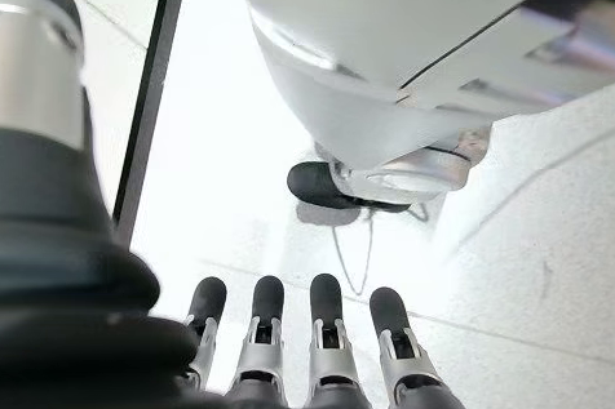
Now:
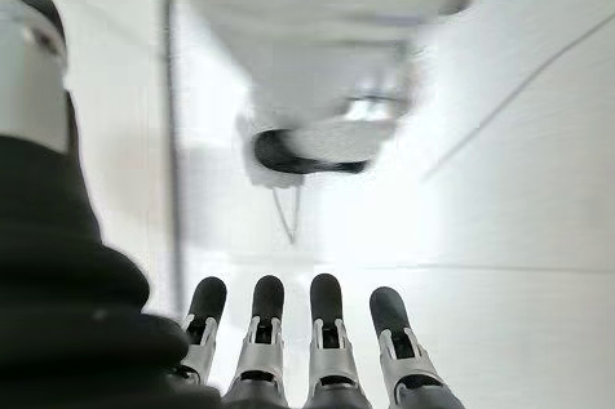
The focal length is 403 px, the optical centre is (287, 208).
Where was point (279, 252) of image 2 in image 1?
[216, 259]
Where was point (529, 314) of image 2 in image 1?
[462, 380]
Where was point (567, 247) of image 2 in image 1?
[515, 315]
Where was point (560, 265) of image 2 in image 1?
[504, 333]
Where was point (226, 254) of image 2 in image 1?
[163, 251]
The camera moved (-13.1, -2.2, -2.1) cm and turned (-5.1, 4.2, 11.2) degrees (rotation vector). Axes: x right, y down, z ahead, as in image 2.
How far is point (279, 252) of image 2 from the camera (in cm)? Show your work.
In image 1: (216, 259)
Lens distortion: small
Without the rotation = (216, 259) rotated by (5.1, -4.2, -11.2) degrees = (194, 239)
Shift in x = 194 - 279 = -85 px
Pixels from centre = 194 - 287 = -93 px
Depth = (focal length × move right - pixels from centre × move ahead) / shift = (403 × (-13.1) - (-93) × (-2.1)) / (-85) = (-5279.3 - 195.3) / (-85) = -5474.6 / (-85) = 64.4 cm
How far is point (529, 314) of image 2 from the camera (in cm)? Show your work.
In image 1: (462, 380)
Lens distortion: too large to triangulate
Depth by eye ≈ 63.2 cm
